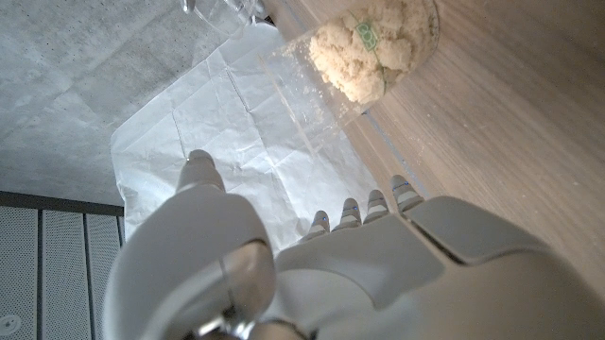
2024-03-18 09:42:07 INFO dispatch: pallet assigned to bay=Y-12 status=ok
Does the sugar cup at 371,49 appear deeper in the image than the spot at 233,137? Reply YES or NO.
NO
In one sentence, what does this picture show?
It shows a robot hand above a wrinkled white sheet, near a clear container of crumbly beige material on a wood-grain surface.
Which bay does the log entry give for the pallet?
The log gives the bay as Y-12.
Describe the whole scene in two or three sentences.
A pale robotic hand reaches over a creased white sheet lying beside a wood-grain surface. A clear container with a green mark holds a beige, crumbly material, and another clear container is partly visible at the top edge. Grey concrete-like and perforated panel surfaces are on the left.
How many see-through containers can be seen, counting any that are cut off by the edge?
There are two see-through containers.
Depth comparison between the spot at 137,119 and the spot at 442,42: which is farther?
The spot at 137,119
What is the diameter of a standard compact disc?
A standard compact disc is 12 centimetres in diameter.
